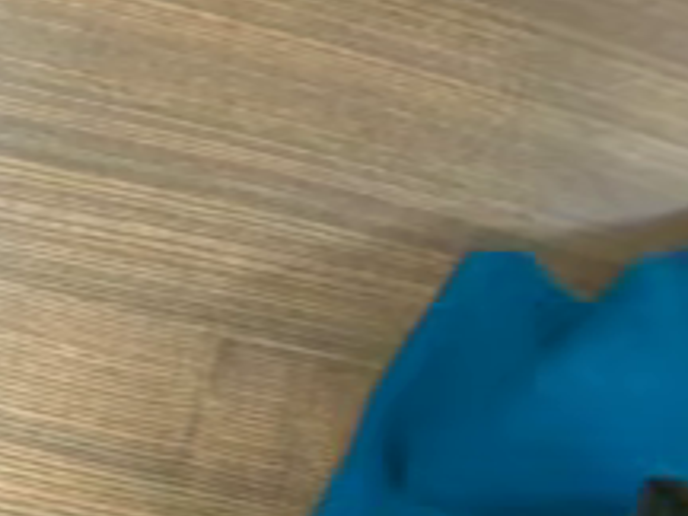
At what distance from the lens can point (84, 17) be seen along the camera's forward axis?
347 millimetres

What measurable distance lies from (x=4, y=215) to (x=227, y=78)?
0.093 metres

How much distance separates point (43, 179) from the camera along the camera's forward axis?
13.35 inches

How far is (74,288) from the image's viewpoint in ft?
1.120

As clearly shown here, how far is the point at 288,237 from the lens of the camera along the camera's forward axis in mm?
370

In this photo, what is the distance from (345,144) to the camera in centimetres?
38.0

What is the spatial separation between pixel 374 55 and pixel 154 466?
0.167m

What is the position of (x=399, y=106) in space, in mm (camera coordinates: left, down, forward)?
(-19, -56, 389)

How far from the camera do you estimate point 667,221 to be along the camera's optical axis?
0.427 meters

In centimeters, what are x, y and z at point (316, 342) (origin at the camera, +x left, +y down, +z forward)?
(1.1, 2.9, 37.2)

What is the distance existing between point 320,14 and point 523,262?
0.376ft

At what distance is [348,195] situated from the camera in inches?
14.95

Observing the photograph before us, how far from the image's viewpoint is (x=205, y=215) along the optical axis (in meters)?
0.360

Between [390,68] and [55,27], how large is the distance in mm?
124

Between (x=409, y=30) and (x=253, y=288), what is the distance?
0.114m

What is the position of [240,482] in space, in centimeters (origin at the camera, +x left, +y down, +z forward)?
(3.6, 7.6, 35.9)

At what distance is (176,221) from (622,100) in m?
0.183

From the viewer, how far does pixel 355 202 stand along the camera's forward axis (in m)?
0.380
